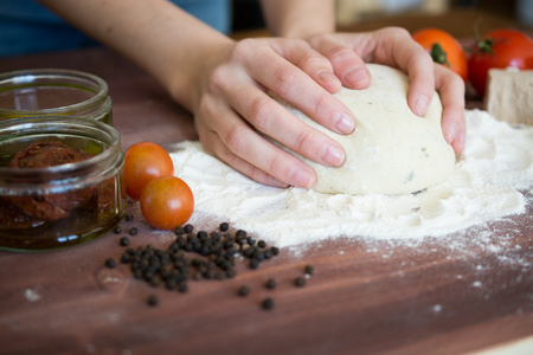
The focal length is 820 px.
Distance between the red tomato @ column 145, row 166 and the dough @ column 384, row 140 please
Somewhere around 178 millimetres.

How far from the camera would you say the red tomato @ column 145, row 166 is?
604 millimetres.

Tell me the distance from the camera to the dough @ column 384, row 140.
I'd estimate 614 millimetres.

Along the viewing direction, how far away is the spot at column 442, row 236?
Around 576 millimetres.

